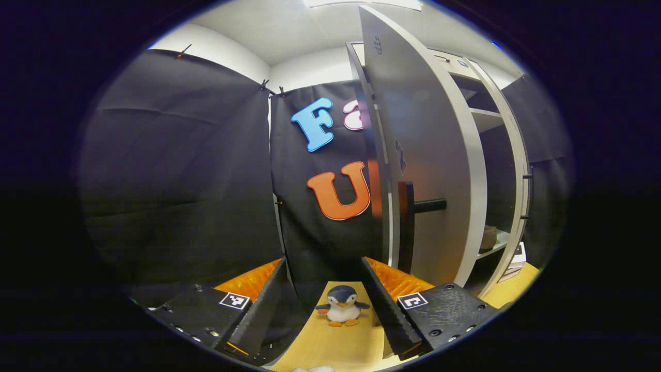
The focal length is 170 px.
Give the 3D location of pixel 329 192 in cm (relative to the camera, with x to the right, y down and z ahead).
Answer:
(0.2, 2.8, 88.6)

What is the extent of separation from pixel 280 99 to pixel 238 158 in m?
0.560

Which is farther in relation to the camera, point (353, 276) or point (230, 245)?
point (353, 276)

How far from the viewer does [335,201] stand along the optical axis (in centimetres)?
88.2

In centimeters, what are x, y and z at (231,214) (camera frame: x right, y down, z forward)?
(-42.0, 13.0, 60.8)

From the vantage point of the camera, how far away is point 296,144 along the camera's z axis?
911 mm

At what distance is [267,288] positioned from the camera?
0.078 meters

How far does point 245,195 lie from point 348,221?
21.71 inches

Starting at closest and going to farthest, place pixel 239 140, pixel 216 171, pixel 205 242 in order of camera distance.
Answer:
pixel 205 242 < pixel 216 171 < pixel 239 140

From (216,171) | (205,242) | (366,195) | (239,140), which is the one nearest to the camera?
(205,242)

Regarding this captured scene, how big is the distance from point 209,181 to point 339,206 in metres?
0.650

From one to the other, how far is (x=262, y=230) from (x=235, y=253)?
0.681ft

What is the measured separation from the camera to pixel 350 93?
0.815m

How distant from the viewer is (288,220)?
3.019 ft

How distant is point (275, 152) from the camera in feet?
2.892

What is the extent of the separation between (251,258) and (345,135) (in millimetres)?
871

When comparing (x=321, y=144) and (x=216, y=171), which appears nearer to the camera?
(x=216, y=171)

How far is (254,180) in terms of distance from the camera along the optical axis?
0.748 meters

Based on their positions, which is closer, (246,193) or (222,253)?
(222,253)

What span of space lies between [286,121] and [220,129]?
435 millimetres

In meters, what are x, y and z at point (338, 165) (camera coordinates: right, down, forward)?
(0.050, -0.140, 0.879)

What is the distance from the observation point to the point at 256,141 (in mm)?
766

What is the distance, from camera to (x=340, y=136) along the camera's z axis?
2.838 ft
